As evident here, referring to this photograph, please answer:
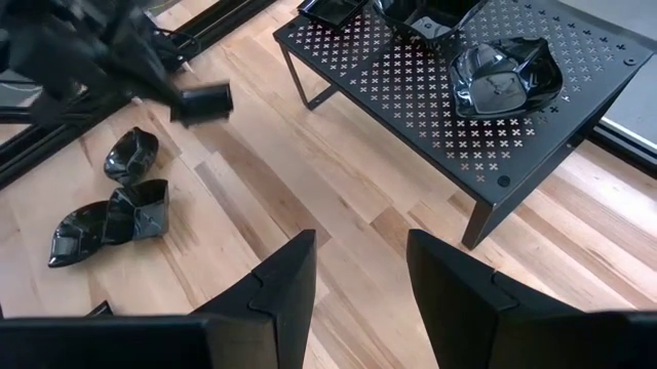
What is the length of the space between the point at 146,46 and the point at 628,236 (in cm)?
53.0

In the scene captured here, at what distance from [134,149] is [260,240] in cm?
25.2

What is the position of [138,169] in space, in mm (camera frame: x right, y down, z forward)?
(-294, -22, 494)

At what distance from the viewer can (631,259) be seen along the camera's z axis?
1.140 ft

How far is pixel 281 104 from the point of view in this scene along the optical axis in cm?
53.3

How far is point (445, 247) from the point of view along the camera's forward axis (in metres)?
0.088

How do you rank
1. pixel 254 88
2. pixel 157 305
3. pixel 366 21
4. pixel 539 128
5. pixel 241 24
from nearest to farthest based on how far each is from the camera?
pixel 539 128
pixel 366 21
pixel 157 305
pixel 254 88
pixel 241 24

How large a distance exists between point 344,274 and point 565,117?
0.895 ft

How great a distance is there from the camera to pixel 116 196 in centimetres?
47.0

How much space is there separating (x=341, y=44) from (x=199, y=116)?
6.94 inches

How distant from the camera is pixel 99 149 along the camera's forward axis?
560 millimetres

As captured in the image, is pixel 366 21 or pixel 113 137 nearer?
pixel 366 21

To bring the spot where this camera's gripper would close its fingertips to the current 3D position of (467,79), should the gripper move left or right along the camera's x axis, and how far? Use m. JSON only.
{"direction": "right", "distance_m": 0.103}

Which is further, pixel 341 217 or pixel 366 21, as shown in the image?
pixel 341 217

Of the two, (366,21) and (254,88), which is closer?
(366,21)

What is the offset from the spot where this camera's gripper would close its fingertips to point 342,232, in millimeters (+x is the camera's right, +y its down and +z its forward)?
(-1, 41, 309)

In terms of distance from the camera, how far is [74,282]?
1.487 ft

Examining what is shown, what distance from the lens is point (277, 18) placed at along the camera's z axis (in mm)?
631

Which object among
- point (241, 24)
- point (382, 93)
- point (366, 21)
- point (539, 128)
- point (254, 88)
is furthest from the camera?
point (241, 24)

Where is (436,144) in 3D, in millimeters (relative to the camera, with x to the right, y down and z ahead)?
(91, -36, 296)

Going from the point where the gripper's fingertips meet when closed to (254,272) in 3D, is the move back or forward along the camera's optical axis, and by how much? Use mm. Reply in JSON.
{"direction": "back", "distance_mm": 35}

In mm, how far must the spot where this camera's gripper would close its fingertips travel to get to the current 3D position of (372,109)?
237

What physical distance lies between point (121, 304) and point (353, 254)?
30.8 cm

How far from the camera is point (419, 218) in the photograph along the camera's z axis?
0.409m

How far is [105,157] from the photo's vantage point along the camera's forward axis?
54.9 cm

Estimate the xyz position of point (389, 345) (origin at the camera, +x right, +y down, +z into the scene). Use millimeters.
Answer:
(58, 172, 352)

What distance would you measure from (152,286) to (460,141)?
0.412 m
